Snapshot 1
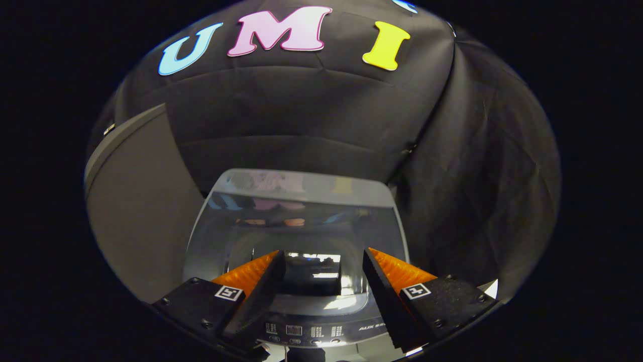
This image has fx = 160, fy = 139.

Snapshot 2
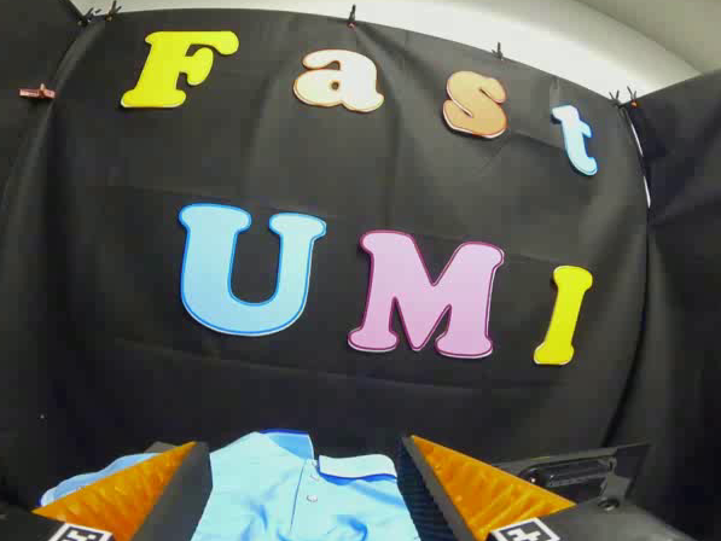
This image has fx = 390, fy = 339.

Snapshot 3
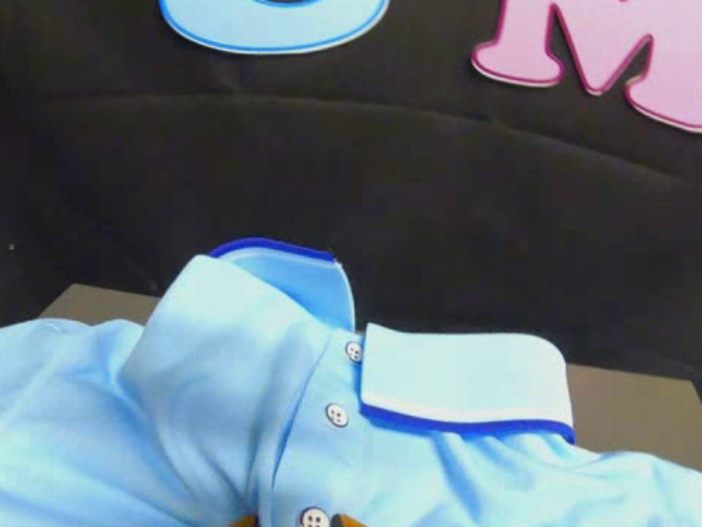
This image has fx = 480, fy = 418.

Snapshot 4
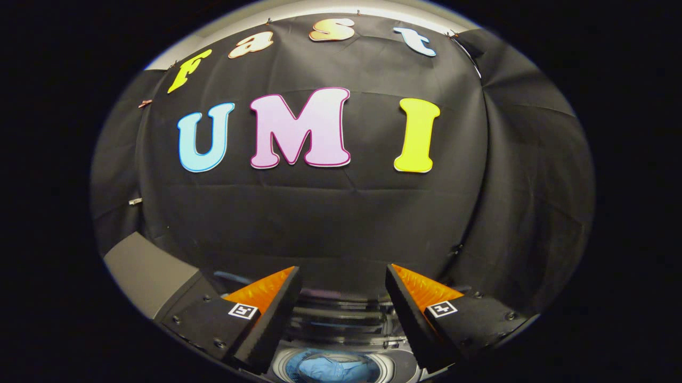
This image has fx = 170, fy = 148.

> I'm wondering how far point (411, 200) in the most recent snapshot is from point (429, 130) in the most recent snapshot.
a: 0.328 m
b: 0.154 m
a
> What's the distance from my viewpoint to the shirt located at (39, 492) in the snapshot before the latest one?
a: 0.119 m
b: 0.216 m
a
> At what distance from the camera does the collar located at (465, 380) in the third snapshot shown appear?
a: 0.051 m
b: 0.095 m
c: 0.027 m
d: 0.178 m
d
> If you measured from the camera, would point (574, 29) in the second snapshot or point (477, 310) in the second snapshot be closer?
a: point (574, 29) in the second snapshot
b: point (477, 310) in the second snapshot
b
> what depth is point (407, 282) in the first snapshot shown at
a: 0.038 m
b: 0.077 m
b
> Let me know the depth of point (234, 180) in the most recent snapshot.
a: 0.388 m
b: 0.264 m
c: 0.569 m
c
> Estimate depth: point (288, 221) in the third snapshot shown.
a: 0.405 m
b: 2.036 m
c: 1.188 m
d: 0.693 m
d
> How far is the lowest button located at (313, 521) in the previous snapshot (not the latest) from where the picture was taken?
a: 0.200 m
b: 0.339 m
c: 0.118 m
c
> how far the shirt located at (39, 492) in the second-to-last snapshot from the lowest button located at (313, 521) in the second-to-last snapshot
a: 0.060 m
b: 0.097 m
b
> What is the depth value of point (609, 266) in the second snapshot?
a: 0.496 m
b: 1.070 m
b
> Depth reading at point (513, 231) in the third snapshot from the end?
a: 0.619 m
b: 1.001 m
b
